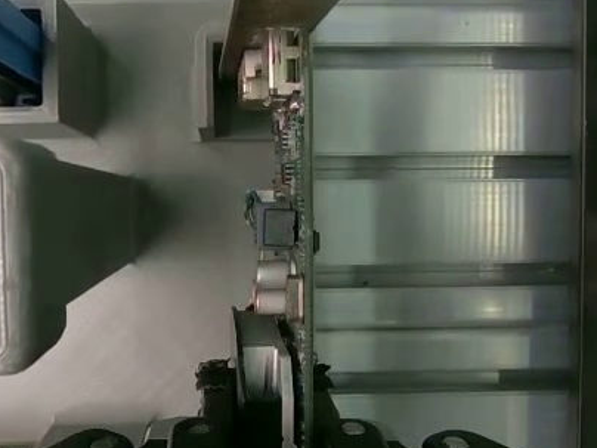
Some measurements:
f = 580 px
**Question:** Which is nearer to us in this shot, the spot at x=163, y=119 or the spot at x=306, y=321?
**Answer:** the spot at x=306, y=321

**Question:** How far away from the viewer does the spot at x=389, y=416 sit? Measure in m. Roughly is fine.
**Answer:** 0.22 m

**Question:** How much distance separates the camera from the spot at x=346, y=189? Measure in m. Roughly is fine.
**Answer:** 0.21 m

